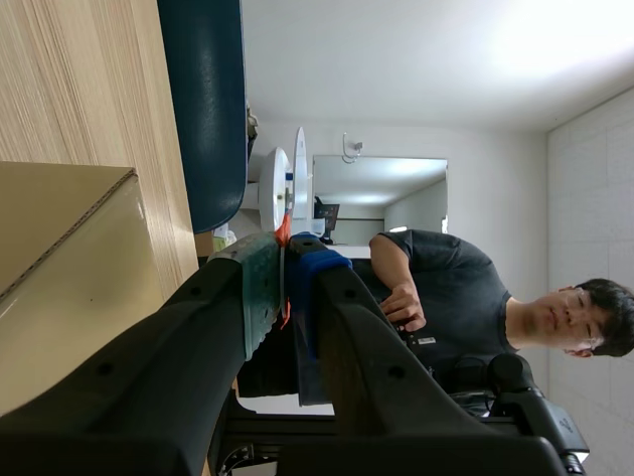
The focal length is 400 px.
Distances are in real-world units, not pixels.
Operator: Now find how far point 379,46 is from point 286,131.
Robot: About 1.1m.
Operator: From the camera's point of view, which is nearer: point 48,69 or point 360,155?
Robot: Point 48,69.
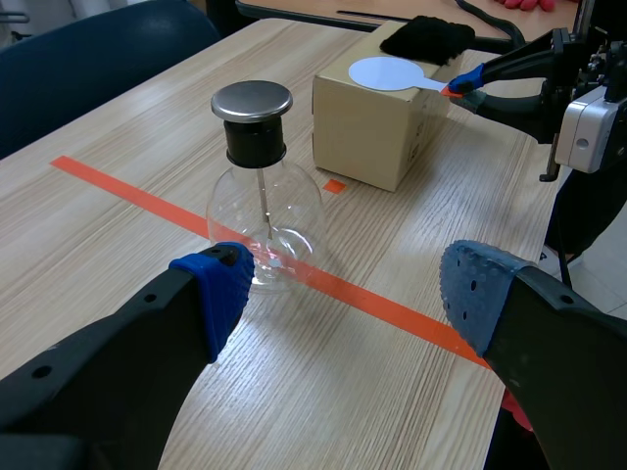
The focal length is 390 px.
Operator: Now find how far point 220,376 is from point 340,422.
Robot: About 0.1m.
Operator: From the camera's point of view, which is nearer: point 102,161 or point 340,422?
Robot: Point 340,422.
